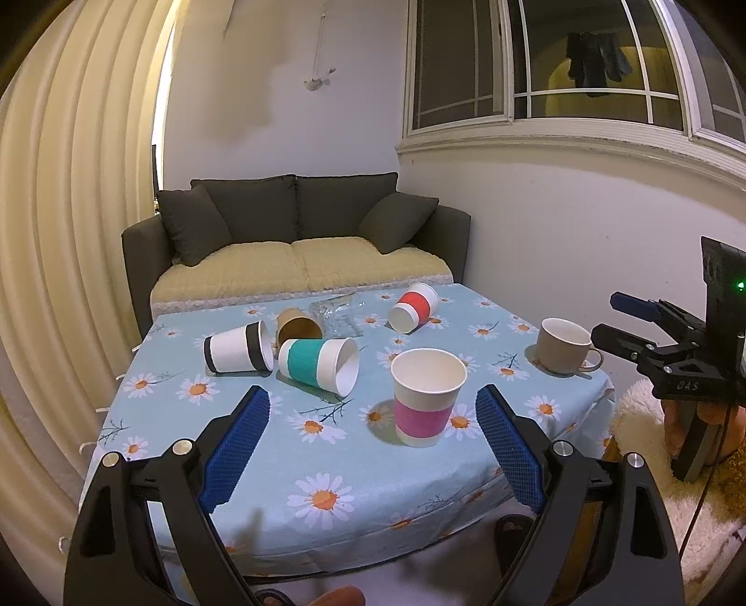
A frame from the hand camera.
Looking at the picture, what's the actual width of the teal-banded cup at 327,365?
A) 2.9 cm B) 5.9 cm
B) 5.9 cm
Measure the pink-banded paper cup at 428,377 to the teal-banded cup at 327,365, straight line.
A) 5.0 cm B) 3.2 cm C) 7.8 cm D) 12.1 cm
D) 12.1 cm
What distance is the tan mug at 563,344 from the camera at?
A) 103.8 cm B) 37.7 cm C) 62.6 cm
B) 37.7 cm
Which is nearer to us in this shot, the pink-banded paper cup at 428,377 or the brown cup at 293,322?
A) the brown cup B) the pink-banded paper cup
B) the pink-banded paper cup
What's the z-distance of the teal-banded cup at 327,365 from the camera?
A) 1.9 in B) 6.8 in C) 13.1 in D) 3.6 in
C) 13.1 in
